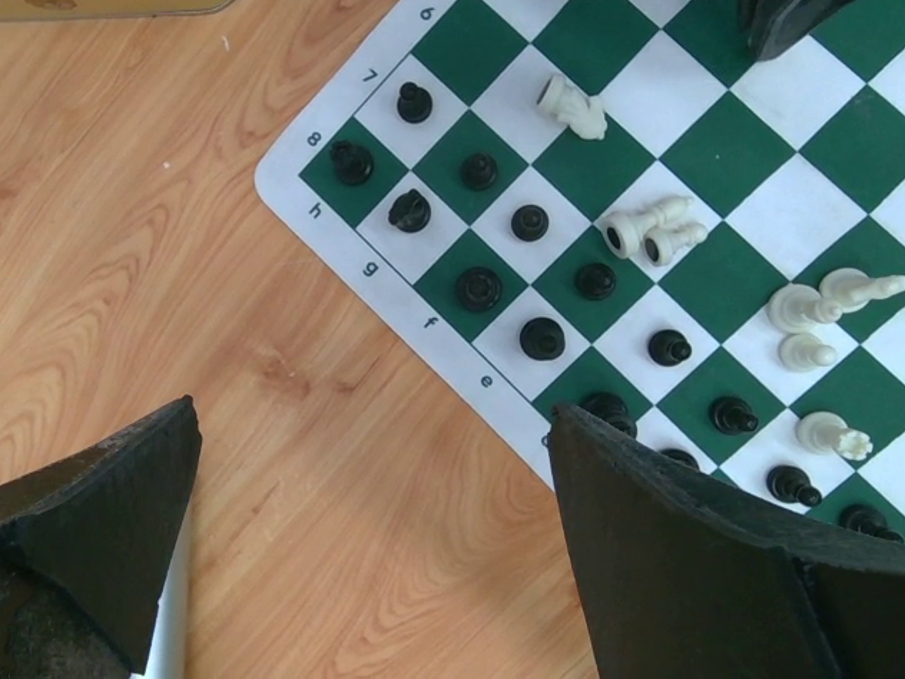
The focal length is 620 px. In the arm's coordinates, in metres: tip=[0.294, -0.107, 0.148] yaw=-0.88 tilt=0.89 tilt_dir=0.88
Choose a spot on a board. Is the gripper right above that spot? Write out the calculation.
Board: at (812, 142)
Spot straight below the gripper: (440, 372)
Error right in the picture ≈ 0.150 m
Error up in the picture ≈ 0.097 m
Picture right, in the arm's axes = (cos(yaw), sin(yaw)) = (cos(-0.88), sin(-0.88)) = (0.637, -0.771)
Picture up, in the arm's axes = (-sin(yaw), cos(yaw)) = (0.771, 0.637)
Move = error right × picture right + error up × picture up = 0.150 × (0.637, -0.771) + 0.097 × (0.771, 0.637) = (0.170, -0.054) m
Target = tip + move = (0.294, -0.107) + (0.170, -0.054) = (0.464, -0.161) m
Length of the move = √(0.170² + (-0.054)²) = 0.178 m
Lined up (within 0.02 m)? 0.178 ≥ 0.02, so no
